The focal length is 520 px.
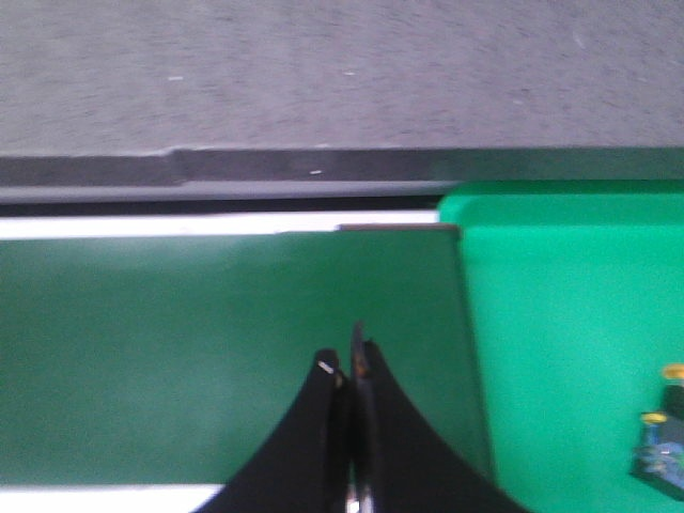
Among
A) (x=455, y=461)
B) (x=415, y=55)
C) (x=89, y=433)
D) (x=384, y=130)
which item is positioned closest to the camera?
(x=455, y=461)

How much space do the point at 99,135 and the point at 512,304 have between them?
0.999 feet

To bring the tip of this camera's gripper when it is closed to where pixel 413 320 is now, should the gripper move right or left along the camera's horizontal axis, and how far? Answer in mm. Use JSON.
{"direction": "right", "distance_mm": 40}

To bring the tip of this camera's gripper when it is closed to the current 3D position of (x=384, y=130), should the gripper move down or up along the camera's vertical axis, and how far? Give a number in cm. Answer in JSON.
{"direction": "up", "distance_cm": 10.5}

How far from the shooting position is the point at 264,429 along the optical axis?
28.0 centimetres

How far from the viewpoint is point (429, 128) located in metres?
0.340

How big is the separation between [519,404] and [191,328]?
21.9 cm

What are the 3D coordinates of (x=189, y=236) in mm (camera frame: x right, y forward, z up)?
(-92, 327, 5)

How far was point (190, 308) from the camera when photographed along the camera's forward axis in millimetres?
308

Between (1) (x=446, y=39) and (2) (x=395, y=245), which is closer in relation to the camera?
(2) (x=395, y=245)

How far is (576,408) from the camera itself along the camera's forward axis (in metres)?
0.351

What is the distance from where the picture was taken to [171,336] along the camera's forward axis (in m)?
0.301

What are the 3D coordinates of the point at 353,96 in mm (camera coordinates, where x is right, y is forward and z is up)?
(10, 353, 99)

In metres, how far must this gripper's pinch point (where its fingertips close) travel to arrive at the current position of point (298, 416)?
0.034

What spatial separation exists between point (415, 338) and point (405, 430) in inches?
8.95

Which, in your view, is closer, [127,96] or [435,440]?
[435,440]

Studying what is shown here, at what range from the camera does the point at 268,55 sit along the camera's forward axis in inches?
14.58

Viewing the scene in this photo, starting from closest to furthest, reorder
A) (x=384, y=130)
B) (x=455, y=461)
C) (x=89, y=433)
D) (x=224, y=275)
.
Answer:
(x=455, y=461)
(x=89, y=433)
(x=224, y=275)
(x=384, y=130)

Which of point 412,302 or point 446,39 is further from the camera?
point 446,39

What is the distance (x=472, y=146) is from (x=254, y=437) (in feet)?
0.707

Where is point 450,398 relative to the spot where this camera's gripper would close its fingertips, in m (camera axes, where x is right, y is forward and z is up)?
(0.058, 0.172, -0.052)

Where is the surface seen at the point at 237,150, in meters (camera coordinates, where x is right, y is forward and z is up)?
(-0.064, 0.335, 0.060)

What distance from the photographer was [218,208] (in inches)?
16.13

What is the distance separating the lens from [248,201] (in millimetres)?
416

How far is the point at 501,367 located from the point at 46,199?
34.3cm

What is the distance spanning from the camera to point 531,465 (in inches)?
13.18

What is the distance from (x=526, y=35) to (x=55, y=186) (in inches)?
13.65
